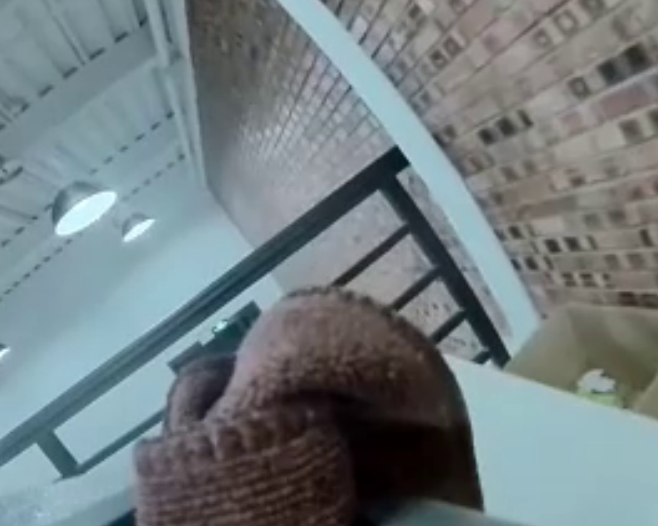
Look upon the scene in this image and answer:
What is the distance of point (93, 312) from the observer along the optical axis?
4.78 metres

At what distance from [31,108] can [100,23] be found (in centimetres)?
86.3

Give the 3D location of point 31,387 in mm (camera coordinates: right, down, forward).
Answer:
(-4425, 1951, 4384)

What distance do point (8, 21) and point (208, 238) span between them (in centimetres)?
408.6

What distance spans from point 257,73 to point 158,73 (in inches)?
83.83

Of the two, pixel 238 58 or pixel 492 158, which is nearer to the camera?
pixel 492 158

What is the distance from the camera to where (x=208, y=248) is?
5.40 meters

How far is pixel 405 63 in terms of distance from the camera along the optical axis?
106.9 centimetres

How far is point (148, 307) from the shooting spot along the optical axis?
16.569 feet

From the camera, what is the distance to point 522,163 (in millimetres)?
986

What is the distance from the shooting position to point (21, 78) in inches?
75.38

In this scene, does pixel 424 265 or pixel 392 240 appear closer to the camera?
pixel 392 240

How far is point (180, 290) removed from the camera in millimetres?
5211

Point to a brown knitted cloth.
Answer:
(277, 477)

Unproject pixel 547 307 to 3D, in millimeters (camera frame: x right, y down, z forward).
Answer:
(741, 144, 1257)

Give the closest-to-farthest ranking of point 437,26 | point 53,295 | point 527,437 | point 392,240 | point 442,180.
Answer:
point 527,437 → point 437,26 → point 442,180 → point 392,240 → point 53,295

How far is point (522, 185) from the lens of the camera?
1036 mm

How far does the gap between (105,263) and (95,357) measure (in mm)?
1458
